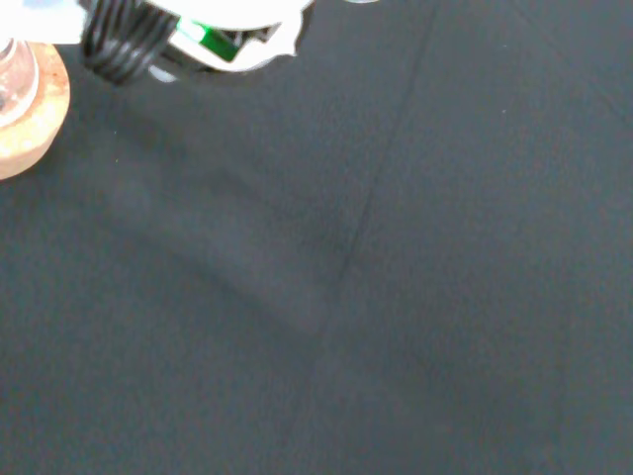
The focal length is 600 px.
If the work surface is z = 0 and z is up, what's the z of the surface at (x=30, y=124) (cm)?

Around 2.6 cm.

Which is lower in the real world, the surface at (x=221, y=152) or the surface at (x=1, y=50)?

The surface at (x=221, y=152).

